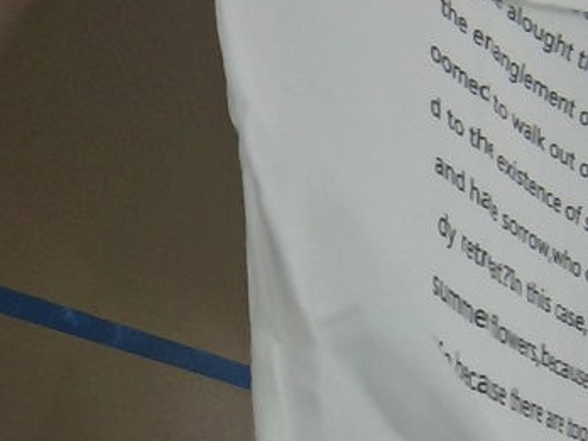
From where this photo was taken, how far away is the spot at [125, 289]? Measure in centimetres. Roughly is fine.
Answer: About 33cm.
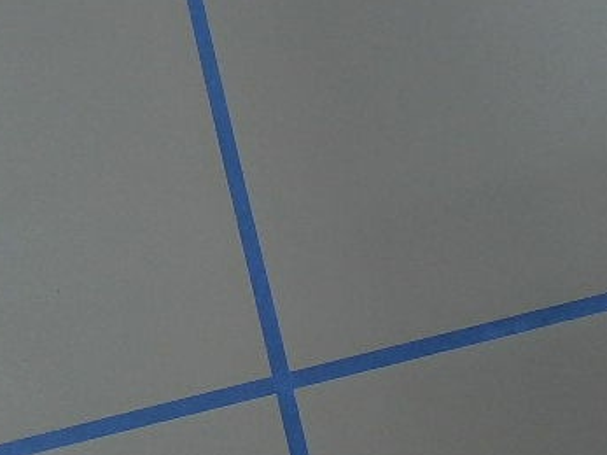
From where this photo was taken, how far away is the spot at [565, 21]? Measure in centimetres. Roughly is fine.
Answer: About 51cm.
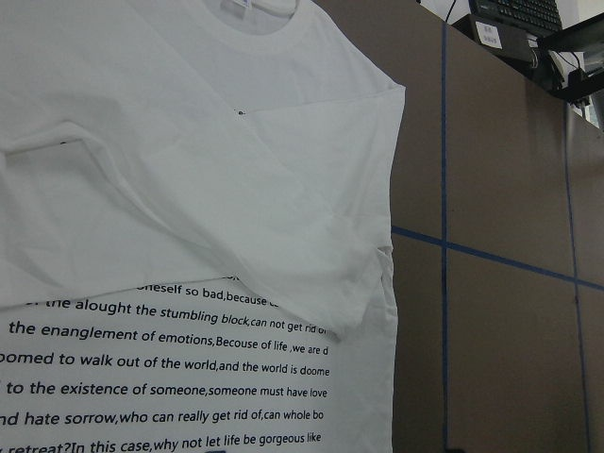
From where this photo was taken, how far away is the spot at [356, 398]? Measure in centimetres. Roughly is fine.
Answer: About 52cm.
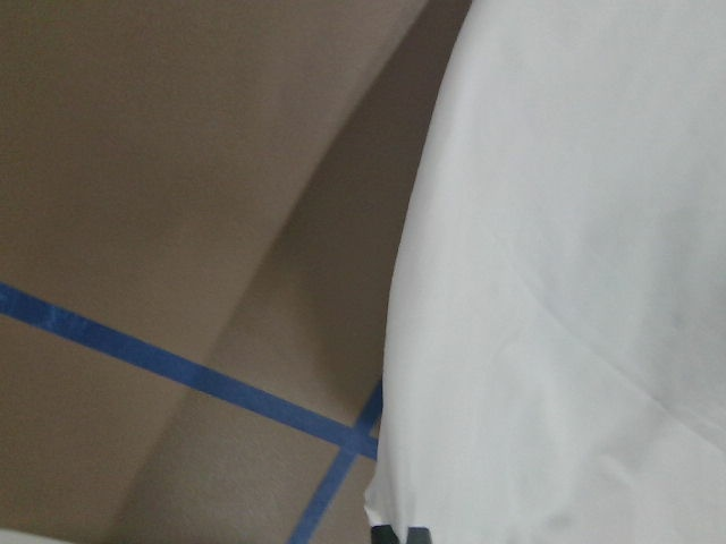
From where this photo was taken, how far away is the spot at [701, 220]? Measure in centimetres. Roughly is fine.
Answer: About 25cm.
